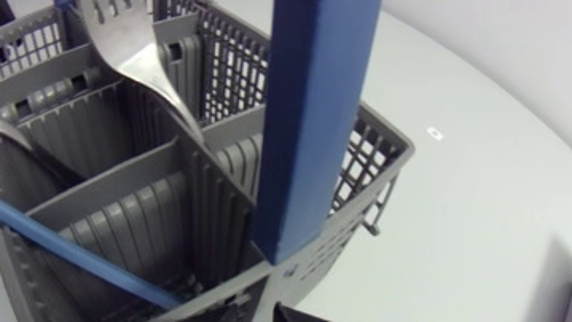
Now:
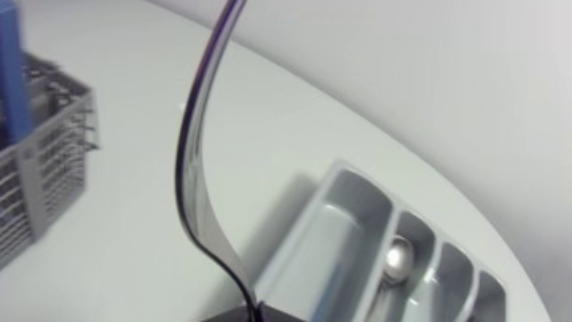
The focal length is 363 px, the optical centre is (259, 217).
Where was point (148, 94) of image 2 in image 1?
[386, 108]
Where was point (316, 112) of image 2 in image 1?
[549, 152]
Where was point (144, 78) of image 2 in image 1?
[374, 86]
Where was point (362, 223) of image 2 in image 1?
out of view
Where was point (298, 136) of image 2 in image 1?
[543, 184]
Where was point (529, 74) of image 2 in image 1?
out of view
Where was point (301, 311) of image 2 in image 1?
out of view
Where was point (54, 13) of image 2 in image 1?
out of view
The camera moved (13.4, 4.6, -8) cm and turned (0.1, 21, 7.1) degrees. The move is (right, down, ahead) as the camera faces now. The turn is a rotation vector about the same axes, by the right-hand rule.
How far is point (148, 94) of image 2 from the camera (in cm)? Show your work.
In image 1: (386, 108)
Lens distortion: too large to triangulate
Depth by eye ~ 45.6 cm
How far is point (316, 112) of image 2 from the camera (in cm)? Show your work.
In image 1: (549, 152)
Lens distortion: too large to triangulate
Depth by eye ~ 57.7 cm
